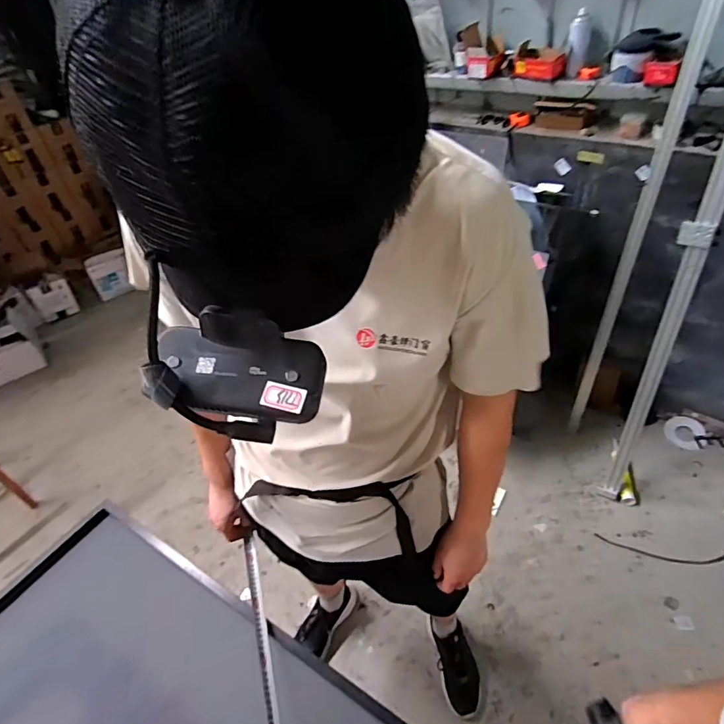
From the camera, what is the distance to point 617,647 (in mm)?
1282

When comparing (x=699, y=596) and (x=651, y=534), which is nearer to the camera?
(x=699, y=596)

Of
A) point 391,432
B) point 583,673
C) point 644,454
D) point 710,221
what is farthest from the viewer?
point 644,454

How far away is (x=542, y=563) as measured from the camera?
154.9 cm

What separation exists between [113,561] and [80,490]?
1437 millimetres

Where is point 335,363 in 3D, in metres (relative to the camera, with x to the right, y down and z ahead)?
(-0.029, 0.001, 0.542)

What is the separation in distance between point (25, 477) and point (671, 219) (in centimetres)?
284.7

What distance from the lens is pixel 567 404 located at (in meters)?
1.811

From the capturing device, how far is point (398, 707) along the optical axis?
1.295 meters

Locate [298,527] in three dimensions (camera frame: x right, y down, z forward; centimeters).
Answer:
(-9.5, 25.5, 70.8)

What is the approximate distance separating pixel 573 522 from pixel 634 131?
1386mm

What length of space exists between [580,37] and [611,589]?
5.994 feet

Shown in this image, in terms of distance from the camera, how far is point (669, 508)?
1526mm

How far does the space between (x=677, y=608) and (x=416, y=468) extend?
126.3 cm

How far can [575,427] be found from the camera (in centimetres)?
193.3

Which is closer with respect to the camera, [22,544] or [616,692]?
[616,692]

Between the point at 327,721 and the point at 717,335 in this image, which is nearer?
the point at 327,721

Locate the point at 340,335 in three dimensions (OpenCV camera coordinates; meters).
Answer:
(-0.023, -0.032, 0.524)

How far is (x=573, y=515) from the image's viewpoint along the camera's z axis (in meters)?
1.630

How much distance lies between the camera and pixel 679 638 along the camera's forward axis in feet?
4.240

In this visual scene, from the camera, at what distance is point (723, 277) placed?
150.4 cm

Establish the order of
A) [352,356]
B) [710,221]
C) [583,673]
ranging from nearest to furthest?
[352,356]
[710,221]
[583,673]

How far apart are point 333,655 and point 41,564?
35.60 inches
